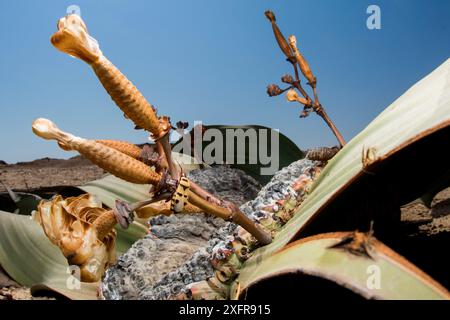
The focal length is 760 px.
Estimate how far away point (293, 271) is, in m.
0.353
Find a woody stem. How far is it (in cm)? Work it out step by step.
Pixel: (231, 217)
Opposite edges: (188, 194), (271, 238)
Apparent span = √((271 − 188)² + (238 − 194)²) = 94 px
Physical span ≈ 5.2 cm
Depth = focal length × physical span / apparent span = 760 × 5.2 / 94 = 42.0 cm
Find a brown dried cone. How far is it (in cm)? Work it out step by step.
Pixel: (98, 154)
Opposite edges: (33, 123), (158, 181)
Apparent span = √((158 − 33)² + (181 − 123)²) = 138 px
Physical span ≈ 6.9 cm
Depth = focal length × physical span / apparent span = 760 × 6.9 / 138 = 38.0 cm
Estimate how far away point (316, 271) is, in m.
0.345
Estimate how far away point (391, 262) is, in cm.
34.1
